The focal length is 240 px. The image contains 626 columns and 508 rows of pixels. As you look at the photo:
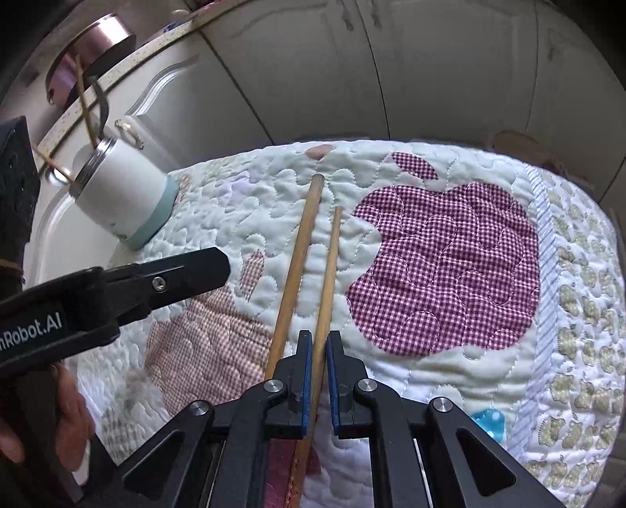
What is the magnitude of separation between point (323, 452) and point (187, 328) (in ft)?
0.426

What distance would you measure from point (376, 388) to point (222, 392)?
0.351 ft

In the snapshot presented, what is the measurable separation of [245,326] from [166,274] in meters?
0.080

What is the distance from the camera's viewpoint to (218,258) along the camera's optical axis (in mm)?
104

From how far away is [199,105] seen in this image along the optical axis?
0.508 meters

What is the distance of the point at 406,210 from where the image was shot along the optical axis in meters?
0.142

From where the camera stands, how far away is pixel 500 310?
10.1cm

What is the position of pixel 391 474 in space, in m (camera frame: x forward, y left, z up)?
(0.041, -0.018, -0.047)

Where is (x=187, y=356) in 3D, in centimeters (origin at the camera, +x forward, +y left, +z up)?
(15.6, 9.5, -5.9)

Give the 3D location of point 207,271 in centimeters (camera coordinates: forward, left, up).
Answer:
(9.8, 4.7, 0.3)

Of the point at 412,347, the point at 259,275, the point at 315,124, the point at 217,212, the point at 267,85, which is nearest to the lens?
the point at 412,347

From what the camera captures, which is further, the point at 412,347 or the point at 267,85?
the point at 267,85

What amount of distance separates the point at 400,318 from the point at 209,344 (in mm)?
126

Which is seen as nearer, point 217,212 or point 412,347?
point 412,347

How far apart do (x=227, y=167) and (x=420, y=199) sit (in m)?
0.192

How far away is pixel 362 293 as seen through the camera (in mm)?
132

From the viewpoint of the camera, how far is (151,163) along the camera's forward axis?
8.53 inches

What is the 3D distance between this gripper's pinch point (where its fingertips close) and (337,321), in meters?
0.017

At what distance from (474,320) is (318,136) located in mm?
871

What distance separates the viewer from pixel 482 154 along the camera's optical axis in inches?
5.18

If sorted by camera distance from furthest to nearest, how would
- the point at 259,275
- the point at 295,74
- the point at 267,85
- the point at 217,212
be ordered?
the point at 267,85 > the point at 295,74 > the point at 217,212 > the point at 259,275

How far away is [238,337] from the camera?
14.7 centimetres

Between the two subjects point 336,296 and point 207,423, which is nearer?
point 207,423

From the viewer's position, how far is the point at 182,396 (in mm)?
144

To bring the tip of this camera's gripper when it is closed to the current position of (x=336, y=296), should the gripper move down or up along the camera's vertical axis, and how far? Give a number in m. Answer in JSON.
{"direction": "up", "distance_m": 0.025}

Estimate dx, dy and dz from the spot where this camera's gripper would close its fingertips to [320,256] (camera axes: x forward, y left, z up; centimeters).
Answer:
(2.0, -0.2, 4.9)

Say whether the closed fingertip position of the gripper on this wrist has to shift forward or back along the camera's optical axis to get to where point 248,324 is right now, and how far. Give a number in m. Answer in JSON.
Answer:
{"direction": "forward", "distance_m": 0.020}
